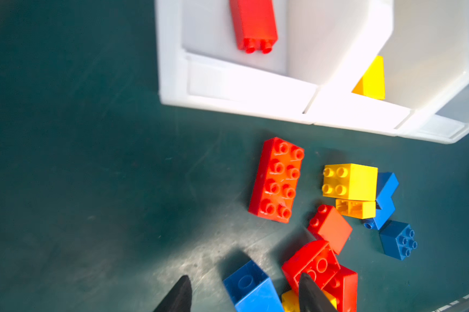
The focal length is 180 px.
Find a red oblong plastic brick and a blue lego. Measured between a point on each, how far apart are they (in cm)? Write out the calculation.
Red oblong plastic brick: at (314, 260), depth: about 16.8 cm
Blue lego: at (250, 286), depth: about 13.8 cm
Offset across the image: about 6.1 cm
Depth offset = 16.8 - 13.8 = 3.0 cm
Straight-line distance = sqrt(offset across the image^2 + depth offset^2) = sqrt(6.1^2 + 3.0^2) = 6.8 cm
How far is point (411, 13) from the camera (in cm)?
17.9
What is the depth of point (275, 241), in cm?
17.4
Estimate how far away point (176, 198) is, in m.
0.14
